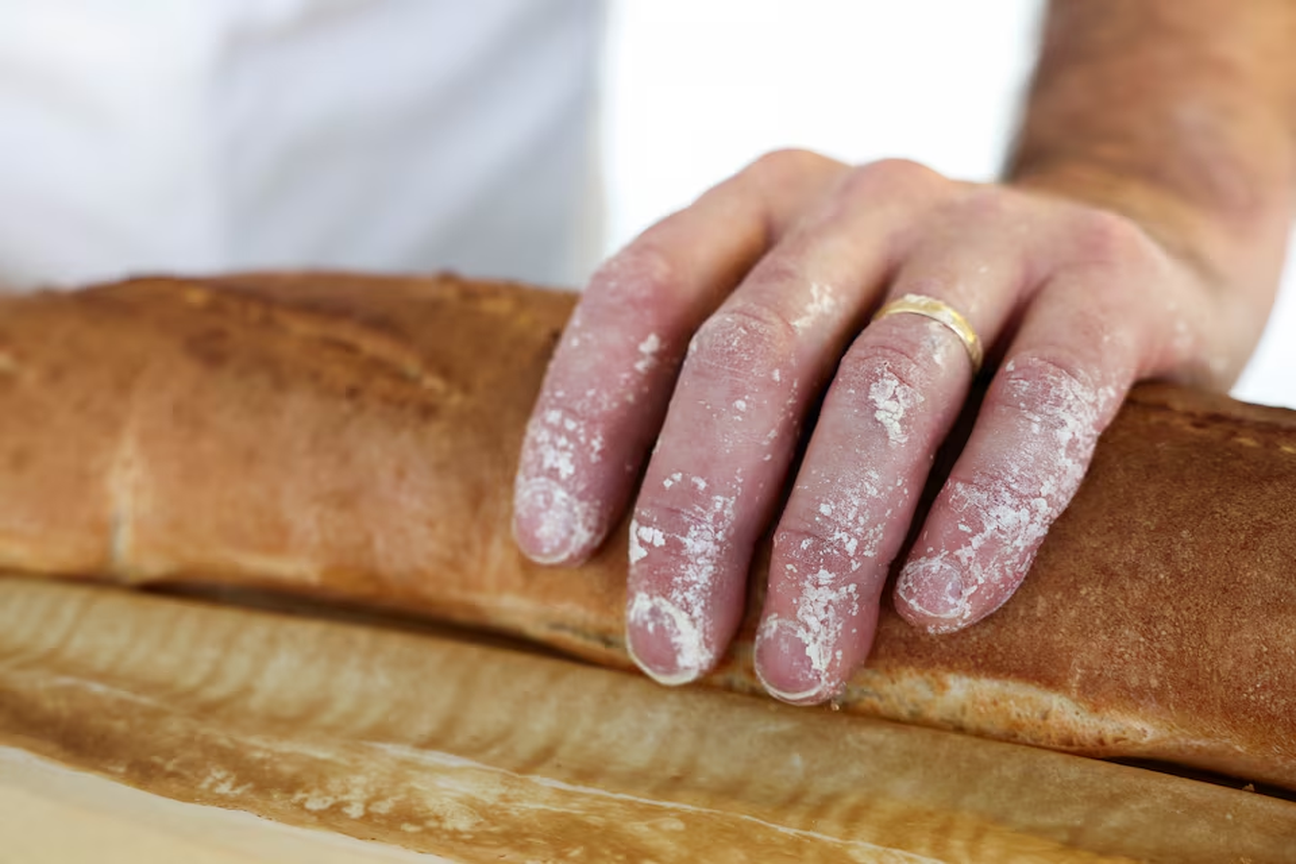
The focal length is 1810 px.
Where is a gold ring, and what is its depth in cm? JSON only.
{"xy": [942, 317], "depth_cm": 34.4}
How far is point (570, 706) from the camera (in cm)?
37.4
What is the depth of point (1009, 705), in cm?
35.2
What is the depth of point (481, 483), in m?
0.396
